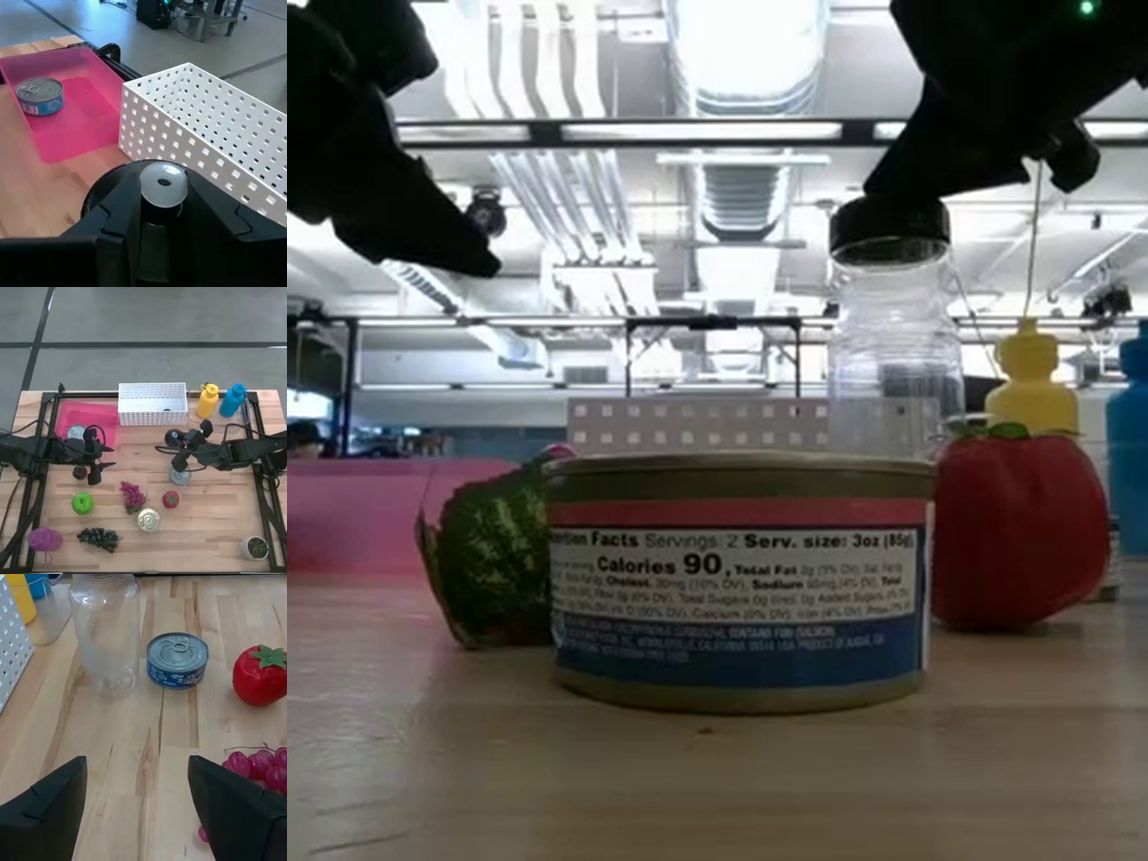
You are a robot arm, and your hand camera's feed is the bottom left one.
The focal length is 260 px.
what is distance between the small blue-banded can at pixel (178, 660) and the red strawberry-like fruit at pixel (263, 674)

102 mm

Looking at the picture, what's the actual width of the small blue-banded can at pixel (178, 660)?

79 mm

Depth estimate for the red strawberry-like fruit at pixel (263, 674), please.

282 mm

